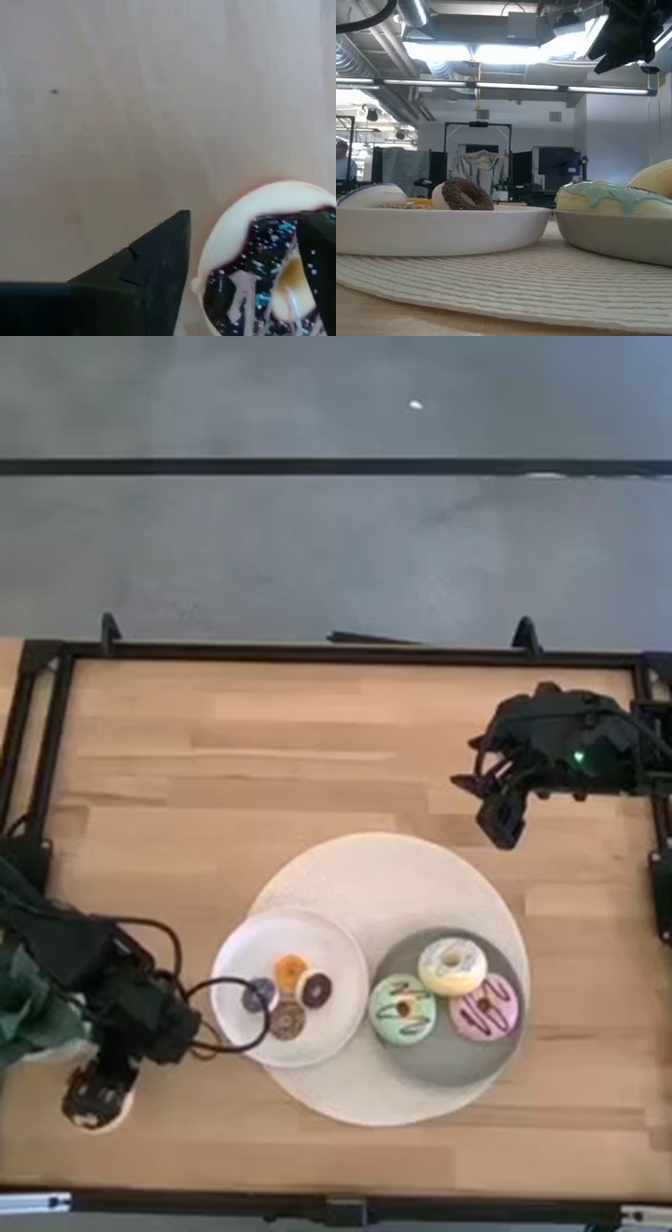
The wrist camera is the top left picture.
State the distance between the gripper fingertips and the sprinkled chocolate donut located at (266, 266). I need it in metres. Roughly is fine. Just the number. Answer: 0.02
